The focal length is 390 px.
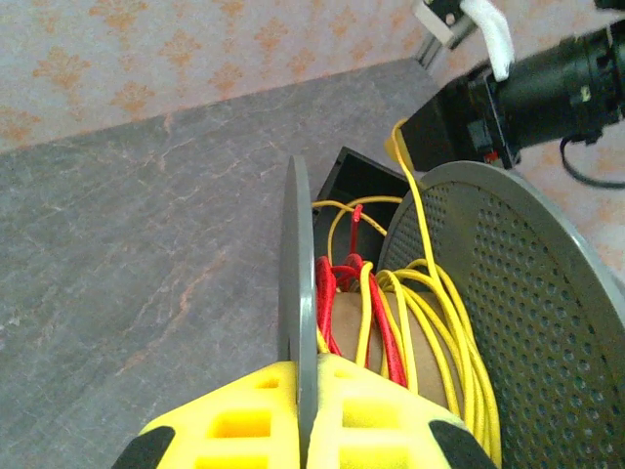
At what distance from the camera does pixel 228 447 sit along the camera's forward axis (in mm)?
60

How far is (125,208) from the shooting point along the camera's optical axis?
0.479 m

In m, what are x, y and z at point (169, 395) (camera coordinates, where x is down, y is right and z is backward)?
(0.165, -0.143, -0.393)

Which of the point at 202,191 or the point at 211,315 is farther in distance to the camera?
the point at 202,191

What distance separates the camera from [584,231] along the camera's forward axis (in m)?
0.745

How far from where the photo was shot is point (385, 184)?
0.543 meters

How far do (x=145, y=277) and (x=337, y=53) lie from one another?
512 mm

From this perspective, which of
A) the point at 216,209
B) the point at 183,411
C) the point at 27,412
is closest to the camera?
the point at 183,411

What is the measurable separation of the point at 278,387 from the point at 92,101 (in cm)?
53.4

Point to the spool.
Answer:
[508,322]

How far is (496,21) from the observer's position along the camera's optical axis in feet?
0.757

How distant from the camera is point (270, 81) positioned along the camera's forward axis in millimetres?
651

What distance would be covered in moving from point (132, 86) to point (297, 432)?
552mm

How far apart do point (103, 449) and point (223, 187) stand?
1.083 feet

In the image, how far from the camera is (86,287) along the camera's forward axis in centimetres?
42.1

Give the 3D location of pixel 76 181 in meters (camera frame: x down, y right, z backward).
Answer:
(-0.068, -0.291, -0.479)

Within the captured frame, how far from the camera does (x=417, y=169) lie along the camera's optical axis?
291 mm

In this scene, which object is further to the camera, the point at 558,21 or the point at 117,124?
the point at 558,21
